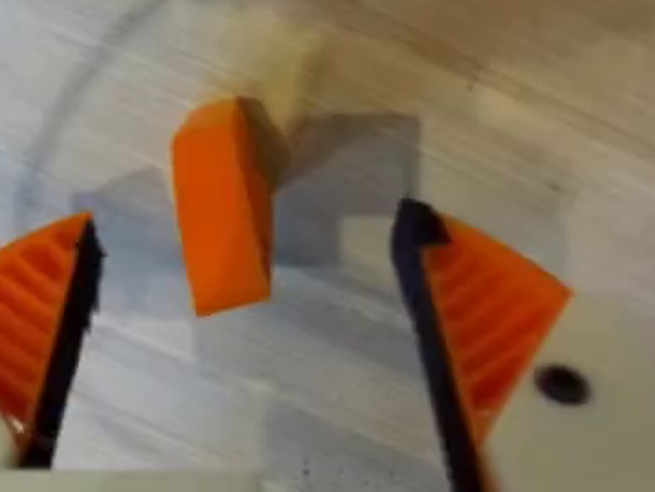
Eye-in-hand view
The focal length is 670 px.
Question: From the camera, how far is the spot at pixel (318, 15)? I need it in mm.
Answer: The depth is 238 mm.

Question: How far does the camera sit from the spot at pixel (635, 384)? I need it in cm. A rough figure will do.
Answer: It's 13 cm away.

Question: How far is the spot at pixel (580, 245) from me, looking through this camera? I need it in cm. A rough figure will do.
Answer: 27 cm.

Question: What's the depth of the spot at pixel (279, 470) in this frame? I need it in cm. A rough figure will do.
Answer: About 29 cm from the camera.

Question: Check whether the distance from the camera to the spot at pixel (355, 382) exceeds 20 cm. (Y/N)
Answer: Y.

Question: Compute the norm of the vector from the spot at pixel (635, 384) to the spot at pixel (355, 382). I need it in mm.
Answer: The distance is about 162 mm.

